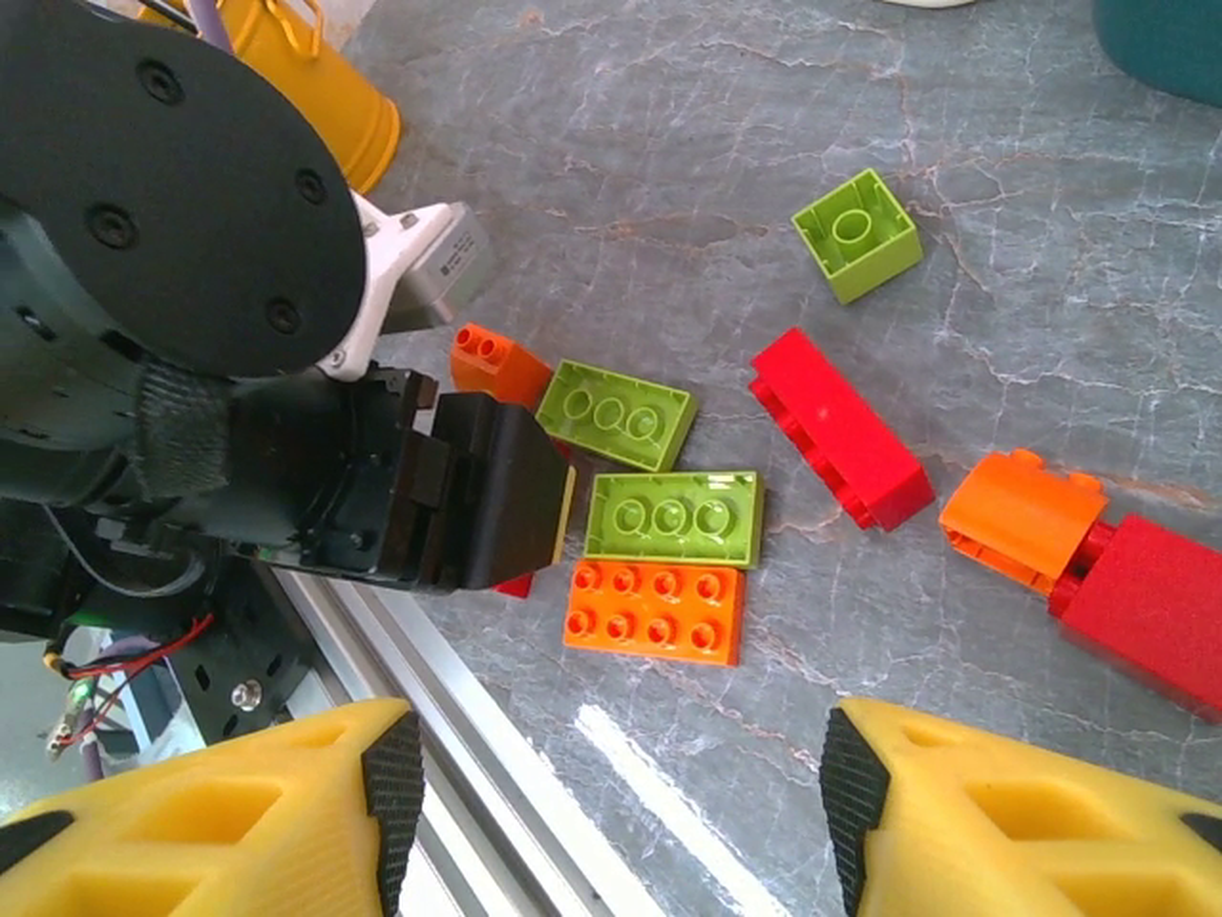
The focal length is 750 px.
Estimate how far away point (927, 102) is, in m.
0.280
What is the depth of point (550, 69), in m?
0.398
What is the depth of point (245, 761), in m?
0.072
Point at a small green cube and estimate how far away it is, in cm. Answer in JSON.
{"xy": [858, 234], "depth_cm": 26.0}
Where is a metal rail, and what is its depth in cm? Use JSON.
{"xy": [478, 746], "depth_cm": 28.3}
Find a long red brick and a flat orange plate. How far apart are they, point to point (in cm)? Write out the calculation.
Long red brick: pixel (841, 426), depth ≈ 22.2 cm
Flat orange plate: pixel (655, 612), depth ≈ 25.5 cm
Offset across the image ≈ 8.2 cm
Depth offset = 25.5 - 22.2 = 3.3 cm
Distance = √(offset across the image² + depth offset²) = √(8.2² + 3.3²) = 8.8 cm
